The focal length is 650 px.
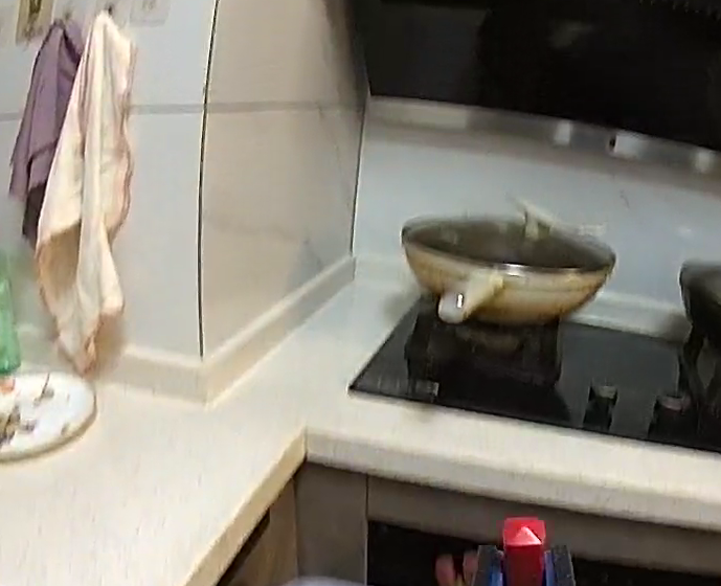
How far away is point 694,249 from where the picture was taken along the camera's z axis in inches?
43.74

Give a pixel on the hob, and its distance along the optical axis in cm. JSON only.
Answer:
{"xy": [606, 397], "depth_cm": 79.1}

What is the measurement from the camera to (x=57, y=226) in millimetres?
719

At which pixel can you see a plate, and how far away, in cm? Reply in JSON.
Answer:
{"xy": [22, 412], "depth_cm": 73.8}

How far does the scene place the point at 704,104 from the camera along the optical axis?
93.3cm

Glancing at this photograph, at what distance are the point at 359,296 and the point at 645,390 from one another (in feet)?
1.849

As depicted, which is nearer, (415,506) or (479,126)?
(415,506)

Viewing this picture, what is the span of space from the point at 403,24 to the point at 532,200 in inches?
16.42

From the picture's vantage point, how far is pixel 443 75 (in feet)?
3.543

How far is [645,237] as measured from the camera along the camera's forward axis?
113.8 cm

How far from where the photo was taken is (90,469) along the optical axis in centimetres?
65.0

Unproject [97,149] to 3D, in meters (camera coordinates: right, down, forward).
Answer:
(-0.323, -0.179, 0.725)

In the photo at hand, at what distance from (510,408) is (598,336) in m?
0.367

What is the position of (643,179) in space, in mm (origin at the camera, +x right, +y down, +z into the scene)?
(513, -226, 1110)

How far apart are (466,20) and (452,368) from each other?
0.559m

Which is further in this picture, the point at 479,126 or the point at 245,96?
the point at 479,126

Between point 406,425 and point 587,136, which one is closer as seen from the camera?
point 406,425

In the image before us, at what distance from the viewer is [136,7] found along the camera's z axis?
0.699 metres

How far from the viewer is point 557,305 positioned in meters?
0.857
